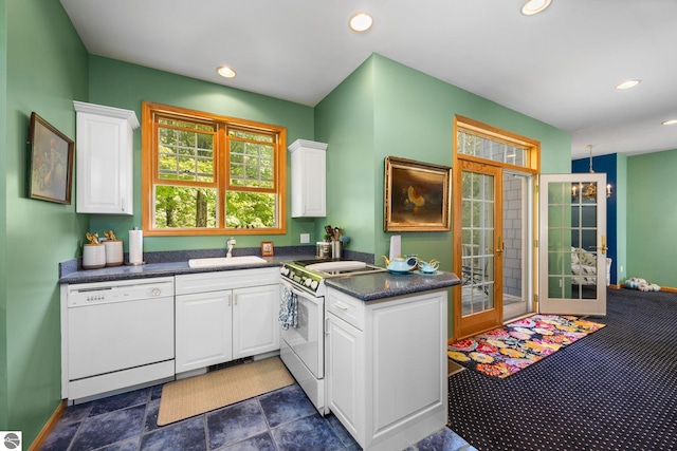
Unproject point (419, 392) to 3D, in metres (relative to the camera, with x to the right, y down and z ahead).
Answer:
(0.50, 1.02, 1.60)

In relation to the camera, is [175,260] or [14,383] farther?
[175,260]

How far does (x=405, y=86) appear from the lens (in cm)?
254

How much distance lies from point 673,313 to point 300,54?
6277mm

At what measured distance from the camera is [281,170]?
324cm

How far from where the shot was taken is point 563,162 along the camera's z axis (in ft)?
13.7

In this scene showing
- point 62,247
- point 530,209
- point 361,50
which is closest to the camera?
point 62,247

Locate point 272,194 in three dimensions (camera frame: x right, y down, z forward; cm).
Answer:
(-84, -39, 330)

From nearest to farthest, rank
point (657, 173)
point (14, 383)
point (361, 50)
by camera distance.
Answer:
point (14, 383)
point (361, 50)
point (657, 173)

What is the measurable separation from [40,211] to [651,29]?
4.59 metres

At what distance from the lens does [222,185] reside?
2.99 metres

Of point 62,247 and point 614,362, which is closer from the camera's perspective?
point 62,247

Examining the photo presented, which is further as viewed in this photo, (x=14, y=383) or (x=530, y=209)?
(x=530, y=209)

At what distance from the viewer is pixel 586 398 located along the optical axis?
1.97 m

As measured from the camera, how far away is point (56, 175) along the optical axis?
1778mm

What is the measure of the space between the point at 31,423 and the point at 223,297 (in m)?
1.21

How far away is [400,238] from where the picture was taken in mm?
2443

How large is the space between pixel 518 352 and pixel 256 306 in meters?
2.69

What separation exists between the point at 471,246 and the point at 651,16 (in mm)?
2276

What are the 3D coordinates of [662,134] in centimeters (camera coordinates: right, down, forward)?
(541, -152, 436)

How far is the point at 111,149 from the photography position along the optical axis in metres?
2.20

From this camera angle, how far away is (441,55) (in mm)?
2389

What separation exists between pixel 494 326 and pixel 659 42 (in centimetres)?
312
